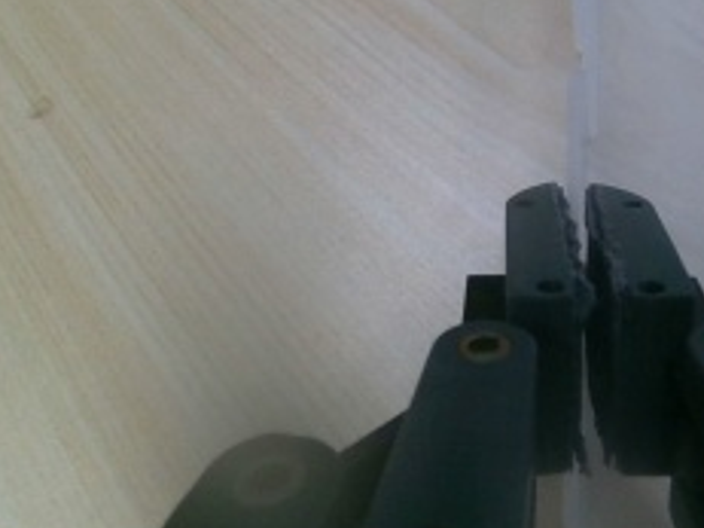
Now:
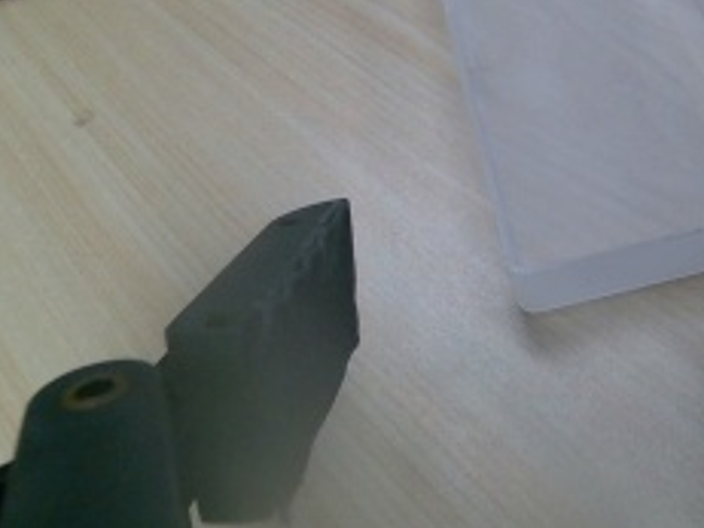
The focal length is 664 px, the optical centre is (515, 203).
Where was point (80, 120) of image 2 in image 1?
[37, 111]
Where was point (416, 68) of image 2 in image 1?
[434, 60]
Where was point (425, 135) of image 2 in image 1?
[442, 148]
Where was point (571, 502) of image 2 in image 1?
out of view
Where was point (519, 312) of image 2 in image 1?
hidden
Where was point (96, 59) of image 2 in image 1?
[60, 35]
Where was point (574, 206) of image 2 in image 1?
hidden
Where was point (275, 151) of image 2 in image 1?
[262, 160]
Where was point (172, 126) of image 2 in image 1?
[142, 123]
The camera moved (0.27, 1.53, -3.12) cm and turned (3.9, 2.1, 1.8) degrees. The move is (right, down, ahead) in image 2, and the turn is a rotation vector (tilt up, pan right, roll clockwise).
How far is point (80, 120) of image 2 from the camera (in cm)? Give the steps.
Same point in image 1: (37, 111)
Lens distortion: small
With the camera's turn undone = (37, 111) rotated by (-3.9, -2.1, -1.8) degrees = (0, 171)
Disparity in x = 0 − 80 = -80 px
Pixels from centre = 0 − 515 = -515 px
Depth = (focal length × move right − pixels from centre × move ahead) / disparity = (664 × 0.27 − (-515) × (-3.12)) / (-80) = (179.28 − 1606.8) / (-80) = -1427.52 / (-80) = 17.8 cm
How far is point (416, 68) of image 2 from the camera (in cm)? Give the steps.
Same point in image 1: (434, 60)
Lens distortion: small
With the camera's turn undone = (434, 60) rotated by (-3.9, -2.1, -1.8) degrees = (407, 109)
Disparity in y = 109 − 68 = 41 px
Pixels from centre = 109 − 203 = -94 px
Depth = (focal length × move down − pixels from centre × move ahead) / disparity = (664 × 1.53 − (-94) × (-3.12)) / 41 = (1015.92 − 293.28) / 41 = 722.64 / 41 = 17.6 cm
